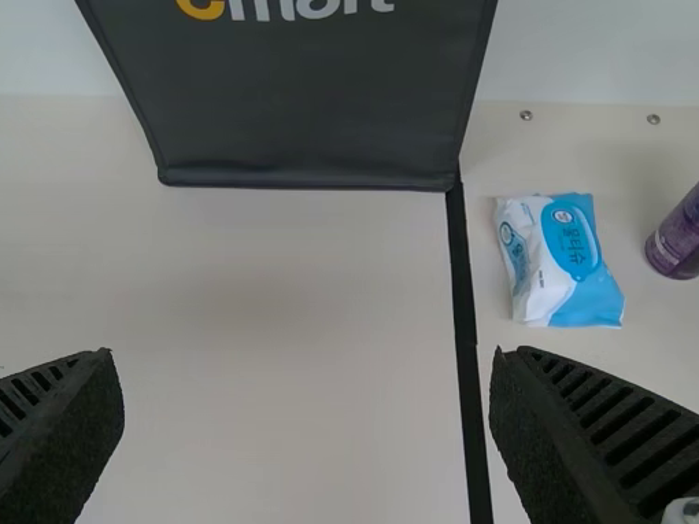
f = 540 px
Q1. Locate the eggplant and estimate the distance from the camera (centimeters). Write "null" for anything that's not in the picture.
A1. null

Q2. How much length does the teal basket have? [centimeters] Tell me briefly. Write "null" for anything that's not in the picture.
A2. null

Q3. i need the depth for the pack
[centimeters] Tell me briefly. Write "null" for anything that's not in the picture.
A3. The range from the camera to the pack is 44.1 centimeters.

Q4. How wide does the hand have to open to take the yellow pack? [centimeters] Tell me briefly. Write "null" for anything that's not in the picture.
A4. null

